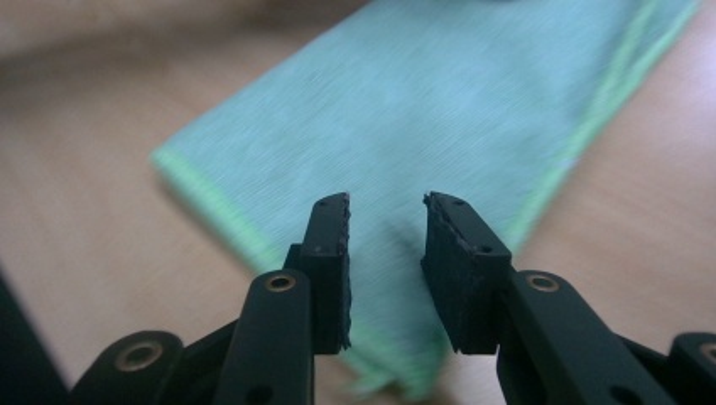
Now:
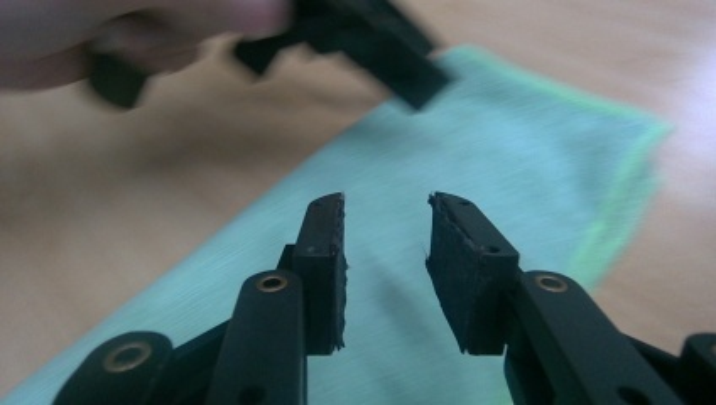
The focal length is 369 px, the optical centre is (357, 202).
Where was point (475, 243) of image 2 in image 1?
on the gripper
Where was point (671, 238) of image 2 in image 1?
[685, 54]
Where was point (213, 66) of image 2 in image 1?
out of view
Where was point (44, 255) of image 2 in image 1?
[141, 89]
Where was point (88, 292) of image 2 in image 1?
[186, 110]
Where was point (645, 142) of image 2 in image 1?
out of view
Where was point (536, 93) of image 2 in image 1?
out of view
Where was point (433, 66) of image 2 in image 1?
moved
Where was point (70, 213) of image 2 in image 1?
[155, 62]
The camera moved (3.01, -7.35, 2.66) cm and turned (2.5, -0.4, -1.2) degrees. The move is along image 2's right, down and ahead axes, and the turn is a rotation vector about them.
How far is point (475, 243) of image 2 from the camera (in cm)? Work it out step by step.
In image 1: it moves with the camera, so can't triangulate
Depth ≈ 7.1 cm
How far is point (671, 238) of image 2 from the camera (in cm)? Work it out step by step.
In image 1: (685, 54)
Lens distortion: small
Corrected for the turn = (685, 54) rotated by (-2.5, 0.4, 1.2) degrees = (687, 78)
Parallax in y = 78 − 238 = -160 px
Pixels from centre = 78 − 202 = -124 px
Depth = (focal length × move down − pixels from centre × move ahead) ÷ parallax = (369 × (-7.35) − (-124) × 2.66) ÷ (-160) = (-2712.15 − (-329.84)) ÷ (-160) = -2382.31 ÷ (-160) = 14.9 cm
